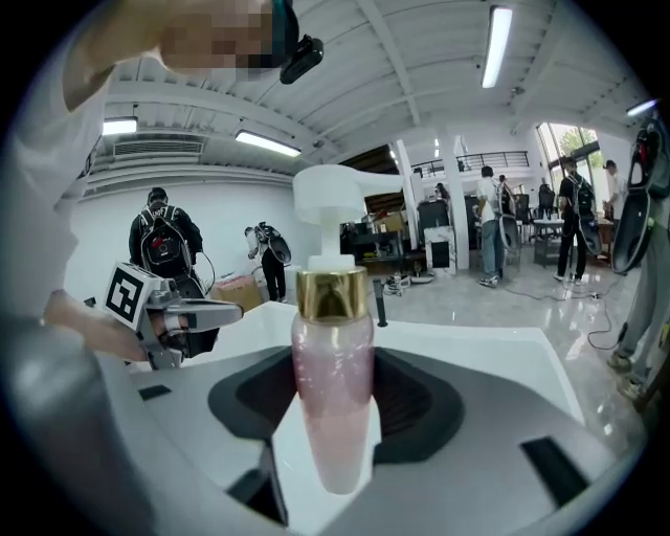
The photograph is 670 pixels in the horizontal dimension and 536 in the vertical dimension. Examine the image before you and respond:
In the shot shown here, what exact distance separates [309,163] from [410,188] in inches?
98.36

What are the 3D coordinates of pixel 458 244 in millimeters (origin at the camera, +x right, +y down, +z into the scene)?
(2161, -449, 2412)

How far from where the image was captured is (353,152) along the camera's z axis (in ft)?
9.653

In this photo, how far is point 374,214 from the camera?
14.152 ft

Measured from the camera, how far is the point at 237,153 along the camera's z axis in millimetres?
2290

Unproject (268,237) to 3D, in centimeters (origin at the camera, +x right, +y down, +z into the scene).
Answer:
(-108.4, -51.5, 237.2)

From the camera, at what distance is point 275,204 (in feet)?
11.901

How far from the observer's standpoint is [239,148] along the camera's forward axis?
216.2 cm

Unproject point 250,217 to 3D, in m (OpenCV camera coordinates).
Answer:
(-1.881, -1.145, 3.121)

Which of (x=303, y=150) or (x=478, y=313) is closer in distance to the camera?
(x=478, y=313)

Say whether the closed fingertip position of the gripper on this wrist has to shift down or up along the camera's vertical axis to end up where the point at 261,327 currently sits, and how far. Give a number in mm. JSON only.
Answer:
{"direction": "down", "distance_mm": 354}

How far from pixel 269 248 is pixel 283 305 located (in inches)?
62.85

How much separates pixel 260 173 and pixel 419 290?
359.7cm

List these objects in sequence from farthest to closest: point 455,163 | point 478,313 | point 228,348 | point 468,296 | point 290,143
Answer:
point 290,143 → point 455,163 → point 468,296 → point 478,313 → point 228,348

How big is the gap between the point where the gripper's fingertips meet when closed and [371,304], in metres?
2.076

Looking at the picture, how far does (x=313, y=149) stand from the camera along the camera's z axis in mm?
2872

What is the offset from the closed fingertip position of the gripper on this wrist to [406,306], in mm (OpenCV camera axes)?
(866, 399, 1726)

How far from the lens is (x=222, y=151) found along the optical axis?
2.060 metres

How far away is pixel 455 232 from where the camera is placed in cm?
238.2

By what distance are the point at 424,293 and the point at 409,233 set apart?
163.8 cm

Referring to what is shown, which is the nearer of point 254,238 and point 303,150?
point 254,238

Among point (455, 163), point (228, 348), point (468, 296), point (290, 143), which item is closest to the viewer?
point (228, 348)

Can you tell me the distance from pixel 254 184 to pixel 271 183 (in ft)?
1.322

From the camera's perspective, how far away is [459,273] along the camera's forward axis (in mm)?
2323

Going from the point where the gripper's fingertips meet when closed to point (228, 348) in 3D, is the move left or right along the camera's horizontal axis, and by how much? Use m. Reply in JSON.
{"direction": "left", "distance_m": 0.702}

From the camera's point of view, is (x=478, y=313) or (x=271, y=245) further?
(x=271, y=245)

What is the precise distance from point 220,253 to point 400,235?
3.353 m
